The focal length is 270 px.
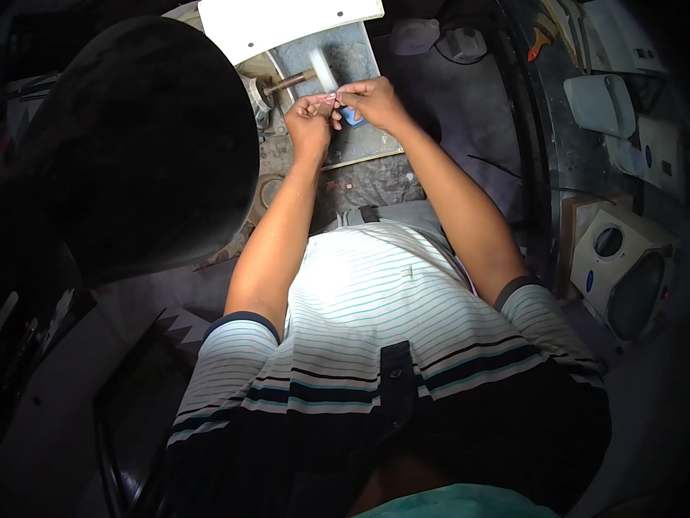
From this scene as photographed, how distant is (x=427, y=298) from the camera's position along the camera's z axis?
0.917 ft

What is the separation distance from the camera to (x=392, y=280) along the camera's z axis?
31.5 cm

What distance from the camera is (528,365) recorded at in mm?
182

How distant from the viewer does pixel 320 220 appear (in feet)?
2.100

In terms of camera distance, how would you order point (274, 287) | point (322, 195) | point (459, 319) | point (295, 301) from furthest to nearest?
point (322, 195)
point (274, 287)
point (295, 301)
point (459, 319)

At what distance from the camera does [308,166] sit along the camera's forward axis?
400 mm

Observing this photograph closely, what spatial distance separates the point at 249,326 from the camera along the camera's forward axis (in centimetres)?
30.0

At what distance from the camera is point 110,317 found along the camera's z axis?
180.0cm

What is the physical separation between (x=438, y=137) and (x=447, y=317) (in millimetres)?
1159

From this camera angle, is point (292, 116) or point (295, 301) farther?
point (292, 116)

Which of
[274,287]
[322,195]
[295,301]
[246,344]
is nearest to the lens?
[246,344]

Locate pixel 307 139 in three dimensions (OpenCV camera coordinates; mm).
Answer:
(-55, -190, 388)

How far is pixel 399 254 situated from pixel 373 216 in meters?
0.181

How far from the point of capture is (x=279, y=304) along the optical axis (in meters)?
0.365

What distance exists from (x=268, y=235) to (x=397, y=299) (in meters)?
0.203

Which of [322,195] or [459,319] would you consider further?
[322,195]

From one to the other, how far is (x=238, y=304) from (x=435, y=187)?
330mm

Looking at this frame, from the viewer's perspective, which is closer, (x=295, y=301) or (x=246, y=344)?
(x=246, y=344)

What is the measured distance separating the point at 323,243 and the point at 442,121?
1.094 meters

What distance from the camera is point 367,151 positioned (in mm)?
546

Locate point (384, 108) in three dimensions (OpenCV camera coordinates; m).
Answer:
(0.063, -0.224, 0.349)

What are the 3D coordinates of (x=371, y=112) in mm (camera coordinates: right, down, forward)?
(45, -224, 361)

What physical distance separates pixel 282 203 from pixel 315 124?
14.0cm
